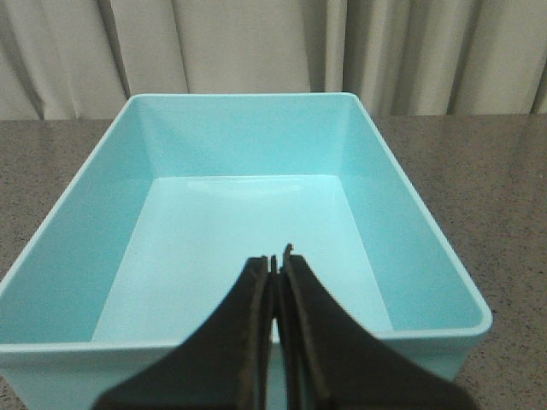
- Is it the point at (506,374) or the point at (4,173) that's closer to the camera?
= point at (506,374)
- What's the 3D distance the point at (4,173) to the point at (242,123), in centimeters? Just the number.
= 29.6
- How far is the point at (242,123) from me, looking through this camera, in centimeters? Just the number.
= 46.0
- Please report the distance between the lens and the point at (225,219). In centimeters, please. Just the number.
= 42.4
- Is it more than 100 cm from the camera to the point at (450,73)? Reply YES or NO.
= NO
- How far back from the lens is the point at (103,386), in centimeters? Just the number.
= 20.3
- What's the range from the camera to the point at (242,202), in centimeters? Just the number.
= 45.2
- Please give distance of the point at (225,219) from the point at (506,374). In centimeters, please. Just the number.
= 26.6
